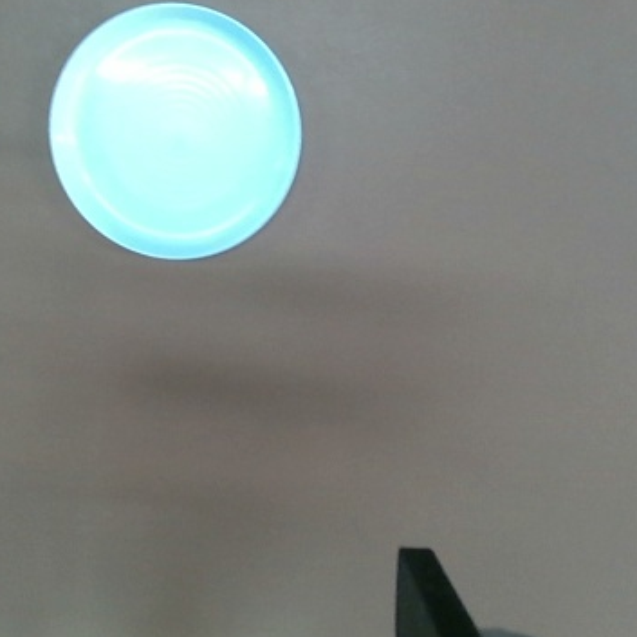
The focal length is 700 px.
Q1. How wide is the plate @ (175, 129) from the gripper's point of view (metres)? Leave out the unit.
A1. 0.188

